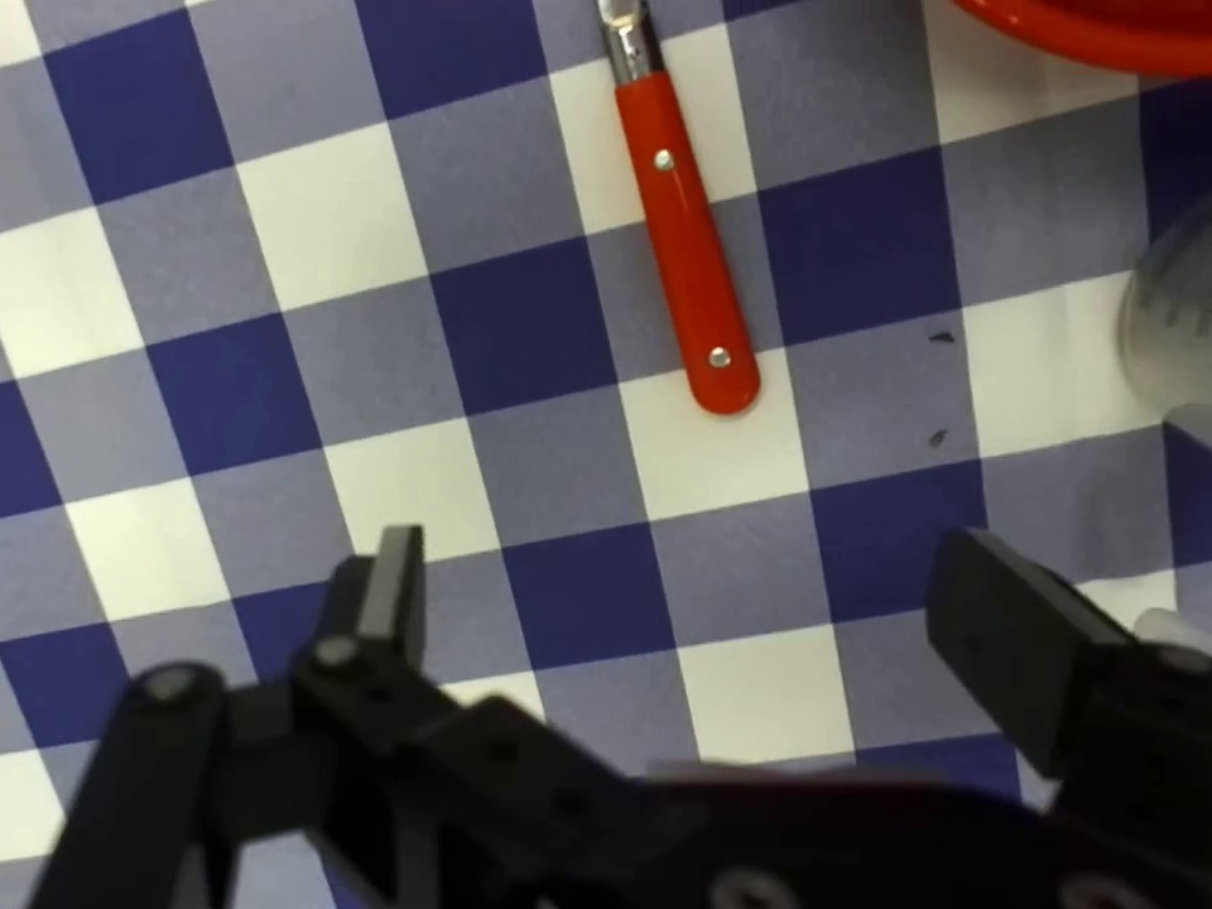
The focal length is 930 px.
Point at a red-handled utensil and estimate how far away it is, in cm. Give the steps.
Pixel: (686, 240)
Opposite edges: (644, 213), (706, 196)
Apparent size = √((706 - 644)² + (213 - 196)²) = 64 px
Real size ≈ 1.6 cm
Depth = focal length · real size / apparent size = 930 · 1.6 / 64 = 23.2 cm
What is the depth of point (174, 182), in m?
0.256
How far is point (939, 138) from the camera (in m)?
0.224
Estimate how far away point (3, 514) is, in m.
0.294
